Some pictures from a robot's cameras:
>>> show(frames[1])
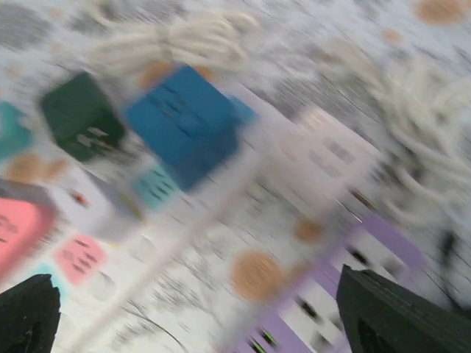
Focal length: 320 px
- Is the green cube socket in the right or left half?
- left
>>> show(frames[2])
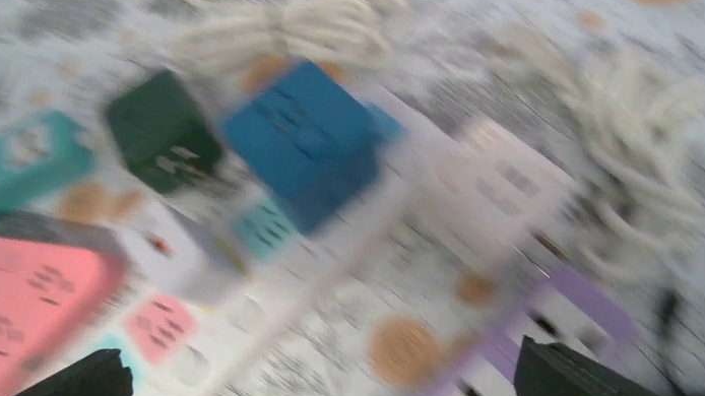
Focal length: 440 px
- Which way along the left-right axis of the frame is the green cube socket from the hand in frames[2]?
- left
